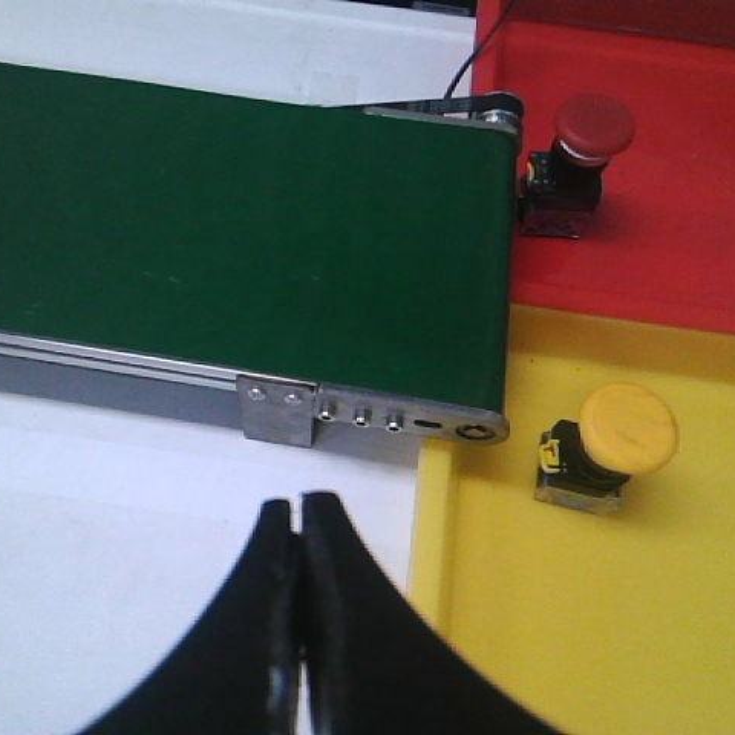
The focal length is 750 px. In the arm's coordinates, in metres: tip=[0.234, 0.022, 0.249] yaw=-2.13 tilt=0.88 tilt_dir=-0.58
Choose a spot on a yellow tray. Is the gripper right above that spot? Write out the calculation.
Yellow tray: at (637, 619)
Where the gripper would land: (306, 701)
Gap right in the image ≈ 0.146 m
Gap up in the image ≈ 0.031 m
Image right, in the arm's axes = (cos(yaw), sin(yaw)) = (cos(-2.13), sin(-2.13)) = (-0.531, -0.848)
Image up, in the arm's axes = (-sin(yaw), cos(yaw)) = (0.848, -0.531)
Move = gap right × image right + gap up × image up = 0.146 × (-0.531, -0.848) + 0.031 × (0.848, -0.531) = (-0.051, -0.140) m
Target = tip + move = (0.234, 0.022) + (-0.051, -0.140) = (0.183, -0.118) m
Distance to move = √((-0.051)² + (-0.140)²) = 0.149 m
Lined up (within 0.02 m)? 0.149 ≥ 0.02, so no
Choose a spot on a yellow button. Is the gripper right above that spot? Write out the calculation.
Yellow button: at (627, 424)
Where the gripper would land: (306, 701)
Gap right in the image ≈ 0.127 m
Gap up in the image ≈ 0.090 m
Image right, in the arm's axes = (cos(yaw), sin(yaw)) = (cos(-2.13), sin(-2.13)) = (-0.531, -0.848)
Image up, in the arm's axes = (-sin(yaw), cos(yaw)) = (0.848, -0.531)
Move = gap right × image right + gap up × image up = 0.127 × (-0.531, -0.848) + 0.090 × (0.848, -0.531) = (0.009, -0.155) m
Target = tip + move = (0.234, 0.022) + (0.009, -0.155) = (0.243, -0.133) m
Distance to move = √(0.009² + (-0.155)²) = 0.155 m
Lined up (within 0.02 m)? 0.155 ≥ 0.02, so no
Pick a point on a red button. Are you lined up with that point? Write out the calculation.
Red button: at (596, 126)
Where the gripper would land: (306, 701)
Gap right in the image ≈ 0.143 m
Gap up in the image ≈ 0.241 m
Image right, in the arm's axes = (cos(yaw), sin(yaw)) = (cos(-2.13), sin(-2.13)) = (-0.531, -0.848)
Image up, in the arm's axes = (-sin(yaw), cos(yaw)) = (0.848, -0.531)
Move = gap right × image right + gap up × image up = 0.143 × (-0.531, -0.848) + 0.241 × (0.848, -0.531) = (0.128, -0.249) m
Target = tip + move = (0.234, 0.022) + (0.128, -0.249) = (0.362, -0.227) m
Distance to move = √(0.128² + (-0.249)²) = 0.280 m
Lined up (within 0.02 m)? 0.280 ≥ 0.02, so no
